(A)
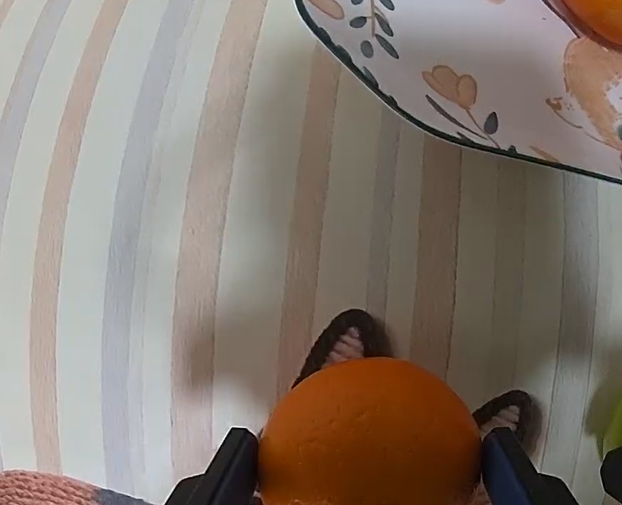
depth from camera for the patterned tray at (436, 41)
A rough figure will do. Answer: Approximately 6 inches.
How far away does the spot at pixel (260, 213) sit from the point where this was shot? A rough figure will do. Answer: 6 inches from the camera.
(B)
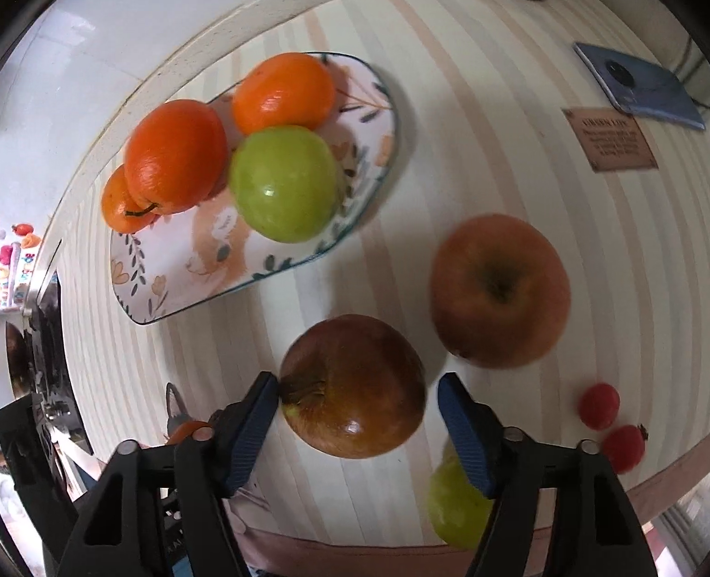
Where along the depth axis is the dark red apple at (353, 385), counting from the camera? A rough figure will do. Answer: Roughly 4 inches.
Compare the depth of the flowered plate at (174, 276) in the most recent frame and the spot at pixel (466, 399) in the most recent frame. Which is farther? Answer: Looks like the flowered plate at (174, 276) in the most recent frame.
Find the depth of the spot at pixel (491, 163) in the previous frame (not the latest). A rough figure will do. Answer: Looks like 6 inches.
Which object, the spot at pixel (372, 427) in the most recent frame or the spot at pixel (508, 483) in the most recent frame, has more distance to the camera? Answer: The more distant is the spot at pixel (372, 427) in the most recent frame.
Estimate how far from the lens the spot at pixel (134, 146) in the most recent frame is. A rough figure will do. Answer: About 5 inches from the camera.
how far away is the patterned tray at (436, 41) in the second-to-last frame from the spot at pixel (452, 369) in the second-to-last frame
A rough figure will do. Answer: 5 inches or so.
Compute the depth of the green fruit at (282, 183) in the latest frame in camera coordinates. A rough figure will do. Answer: I'd say 5 inches.
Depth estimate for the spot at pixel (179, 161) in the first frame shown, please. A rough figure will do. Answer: 6 inches or so.
